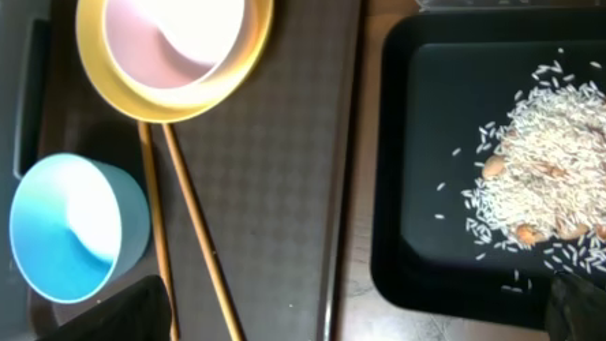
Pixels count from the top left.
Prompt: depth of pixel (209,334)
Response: 0.380 meters

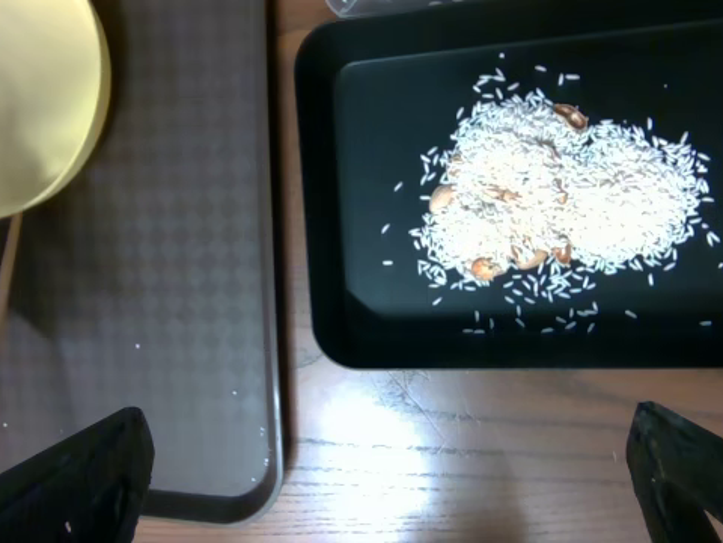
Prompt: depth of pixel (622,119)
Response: 0.260 meters

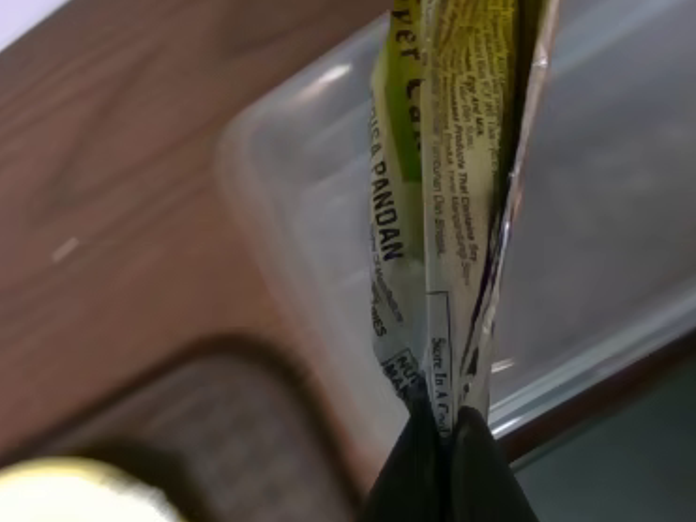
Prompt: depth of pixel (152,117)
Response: 0.351 meters

